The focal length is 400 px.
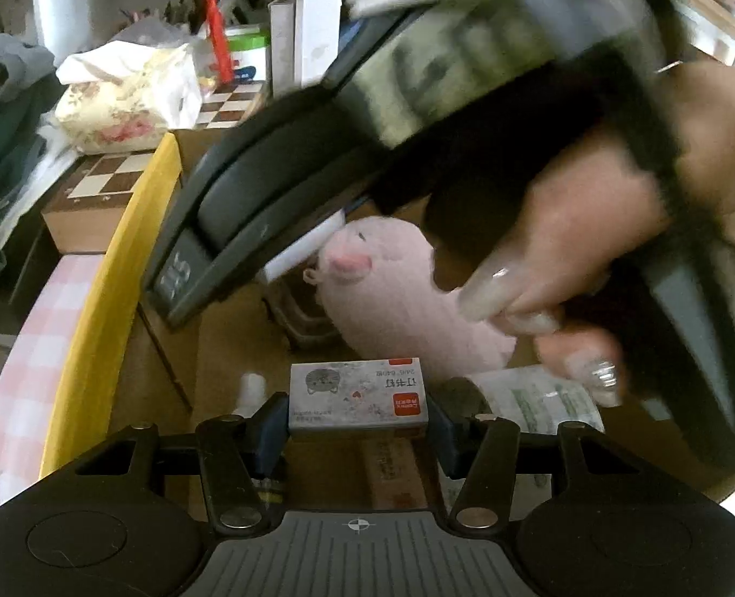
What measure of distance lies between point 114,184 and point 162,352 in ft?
0.62

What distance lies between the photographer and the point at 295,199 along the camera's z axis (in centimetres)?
6.2

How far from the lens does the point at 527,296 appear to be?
0.245ft

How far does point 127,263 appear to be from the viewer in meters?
0.13

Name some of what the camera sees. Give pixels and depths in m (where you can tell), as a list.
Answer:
- printed paper packet (548, 400)
- open cardboard box (106, 276): 0.110 m
- soft pink plush (392, 292): 0.174 m
- small white-capped bottle (250, 389): 0.191 m

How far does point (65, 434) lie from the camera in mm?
76

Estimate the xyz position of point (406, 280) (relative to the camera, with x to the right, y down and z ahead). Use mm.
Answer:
(17, -8, 175)

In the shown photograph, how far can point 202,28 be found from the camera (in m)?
0.39

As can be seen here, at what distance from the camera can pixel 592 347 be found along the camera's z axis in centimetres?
7.8

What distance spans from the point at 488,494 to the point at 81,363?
105mm

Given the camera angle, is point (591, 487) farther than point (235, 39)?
No

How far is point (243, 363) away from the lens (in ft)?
0.74

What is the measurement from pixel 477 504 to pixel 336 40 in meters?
0.45

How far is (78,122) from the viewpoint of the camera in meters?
0.25

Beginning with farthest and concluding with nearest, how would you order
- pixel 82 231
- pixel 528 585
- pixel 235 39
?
pixel 235 39
pixel 82 231
pixel 528 585

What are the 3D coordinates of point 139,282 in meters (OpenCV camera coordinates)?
(-0.085, -0.006, 0.134)

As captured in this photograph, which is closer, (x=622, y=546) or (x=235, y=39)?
(x=622, y=546)

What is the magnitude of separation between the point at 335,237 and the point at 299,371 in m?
0.07
